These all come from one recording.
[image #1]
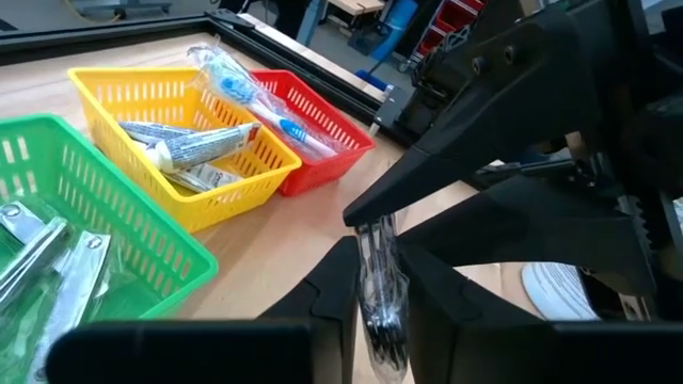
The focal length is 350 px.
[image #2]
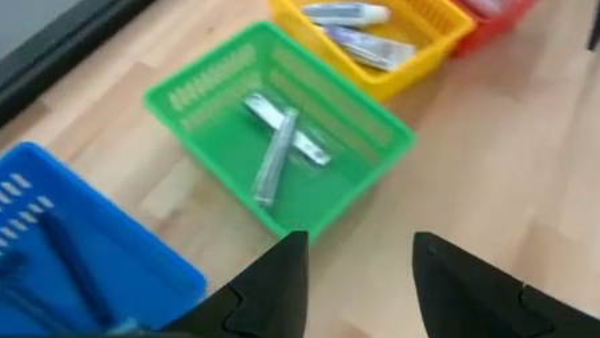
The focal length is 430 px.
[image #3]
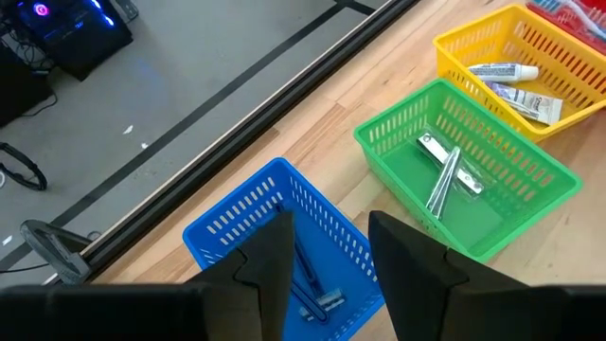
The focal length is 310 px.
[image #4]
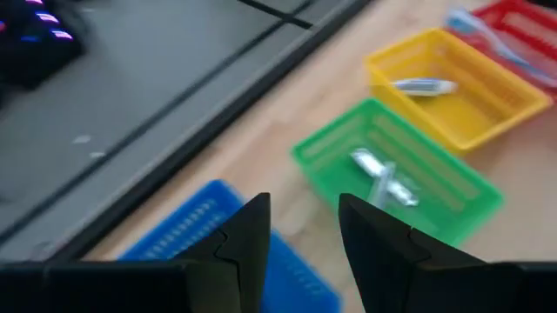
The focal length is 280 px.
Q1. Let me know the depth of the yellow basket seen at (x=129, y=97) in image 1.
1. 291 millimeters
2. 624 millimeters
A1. 1

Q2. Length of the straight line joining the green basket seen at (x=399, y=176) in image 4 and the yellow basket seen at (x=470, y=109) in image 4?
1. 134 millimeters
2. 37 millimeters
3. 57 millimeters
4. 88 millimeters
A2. 1

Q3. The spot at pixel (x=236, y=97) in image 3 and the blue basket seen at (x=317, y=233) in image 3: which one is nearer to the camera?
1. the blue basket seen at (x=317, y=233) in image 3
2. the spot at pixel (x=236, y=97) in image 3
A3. 1

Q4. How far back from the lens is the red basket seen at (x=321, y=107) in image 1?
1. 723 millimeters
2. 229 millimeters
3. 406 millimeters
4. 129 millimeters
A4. 3

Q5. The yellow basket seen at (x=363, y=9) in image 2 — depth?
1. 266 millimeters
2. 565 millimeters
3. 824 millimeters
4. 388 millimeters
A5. 4

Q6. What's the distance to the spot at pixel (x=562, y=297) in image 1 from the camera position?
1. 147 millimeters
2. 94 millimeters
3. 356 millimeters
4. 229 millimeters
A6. 3

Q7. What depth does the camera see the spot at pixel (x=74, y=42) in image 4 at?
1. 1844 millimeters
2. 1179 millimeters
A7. 1

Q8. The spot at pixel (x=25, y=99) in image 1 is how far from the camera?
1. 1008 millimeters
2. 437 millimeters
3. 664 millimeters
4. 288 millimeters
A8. 4

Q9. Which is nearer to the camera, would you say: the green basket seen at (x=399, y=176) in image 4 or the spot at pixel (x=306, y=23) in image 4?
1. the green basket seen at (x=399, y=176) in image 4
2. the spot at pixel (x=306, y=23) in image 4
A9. 1

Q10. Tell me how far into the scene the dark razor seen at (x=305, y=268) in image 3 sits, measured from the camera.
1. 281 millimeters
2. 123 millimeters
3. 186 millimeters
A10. 1

